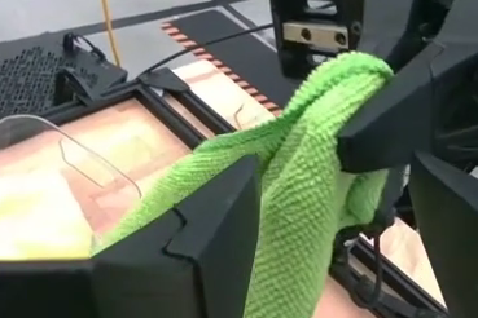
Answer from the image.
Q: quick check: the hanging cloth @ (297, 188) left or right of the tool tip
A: left
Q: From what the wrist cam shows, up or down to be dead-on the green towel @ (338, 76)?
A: up
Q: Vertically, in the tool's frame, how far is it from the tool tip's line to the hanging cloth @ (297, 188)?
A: down: 0.3 cm
